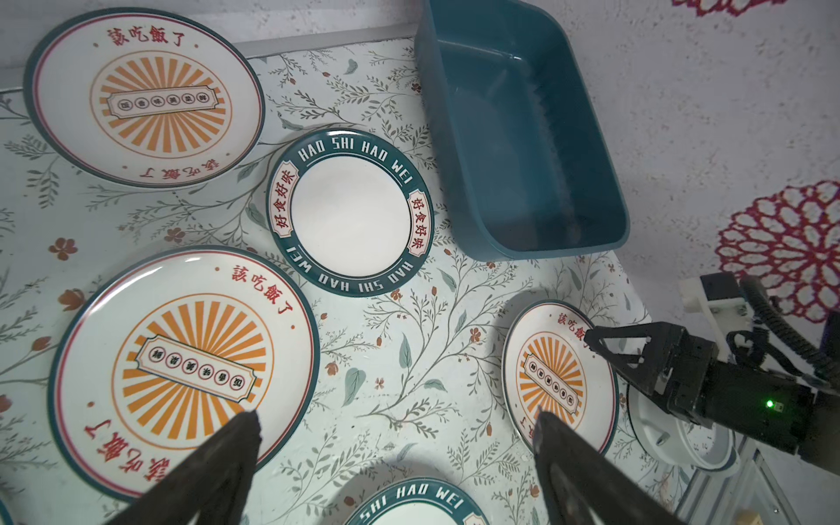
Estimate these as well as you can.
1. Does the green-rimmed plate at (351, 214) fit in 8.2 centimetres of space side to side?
No
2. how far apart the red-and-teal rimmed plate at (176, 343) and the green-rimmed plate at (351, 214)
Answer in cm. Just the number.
19.3
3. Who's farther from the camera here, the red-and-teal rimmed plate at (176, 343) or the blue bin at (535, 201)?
blue bin
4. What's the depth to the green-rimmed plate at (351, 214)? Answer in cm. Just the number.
32.8
